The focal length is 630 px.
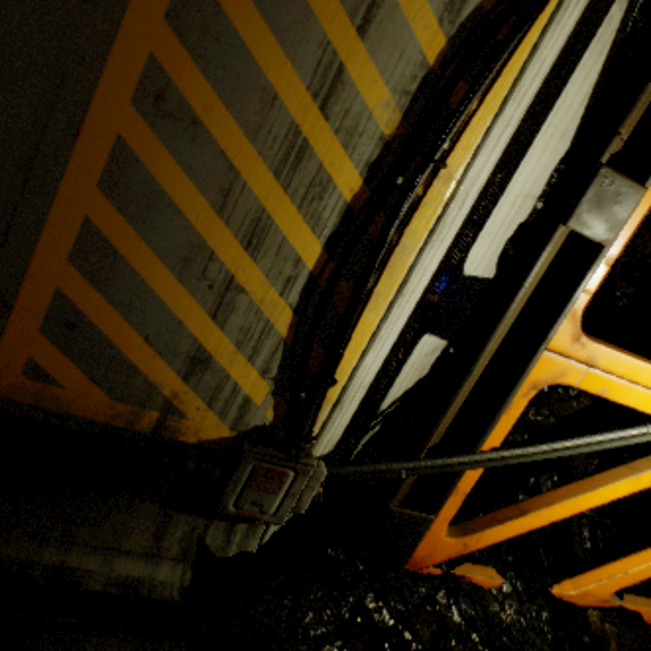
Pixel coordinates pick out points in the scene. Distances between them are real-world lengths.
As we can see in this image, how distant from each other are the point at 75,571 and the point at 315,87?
3380 mm

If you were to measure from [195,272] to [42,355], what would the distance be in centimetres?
102

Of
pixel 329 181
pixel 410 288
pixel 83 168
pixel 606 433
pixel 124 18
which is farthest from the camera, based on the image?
pixel 606 433

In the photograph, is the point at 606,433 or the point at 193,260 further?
the point at 606,433

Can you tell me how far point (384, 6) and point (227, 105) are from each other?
1008 millimetres

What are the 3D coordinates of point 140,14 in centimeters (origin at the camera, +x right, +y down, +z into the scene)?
(-92, -156, 302)

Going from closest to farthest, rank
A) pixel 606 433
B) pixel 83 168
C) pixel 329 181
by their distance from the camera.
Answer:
1. pixel 83 168
2. pixel 329 181
3. pixel 606 433

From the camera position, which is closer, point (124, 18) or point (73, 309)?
point (124, 18)

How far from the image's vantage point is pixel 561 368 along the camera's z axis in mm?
4799

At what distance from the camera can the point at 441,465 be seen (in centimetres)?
493

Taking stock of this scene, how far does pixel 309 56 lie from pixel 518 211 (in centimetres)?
310

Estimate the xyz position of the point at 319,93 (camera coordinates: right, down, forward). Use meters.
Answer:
(-0.03, -1.31, 3.39)

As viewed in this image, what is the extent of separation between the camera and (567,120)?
17.1 ft

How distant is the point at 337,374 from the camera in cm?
435

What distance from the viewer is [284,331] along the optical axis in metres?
4.10

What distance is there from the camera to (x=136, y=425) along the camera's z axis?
13.8 feet

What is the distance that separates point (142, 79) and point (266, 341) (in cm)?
175

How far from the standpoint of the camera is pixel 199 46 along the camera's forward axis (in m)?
3.15

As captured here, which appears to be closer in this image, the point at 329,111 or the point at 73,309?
the point at 329,111

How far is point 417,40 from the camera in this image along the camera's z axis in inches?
132

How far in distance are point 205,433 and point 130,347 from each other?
0.82 meters

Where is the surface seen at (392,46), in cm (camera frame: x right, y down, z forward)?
(37, -156, 334)

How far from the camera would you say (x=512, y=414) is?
4.91m
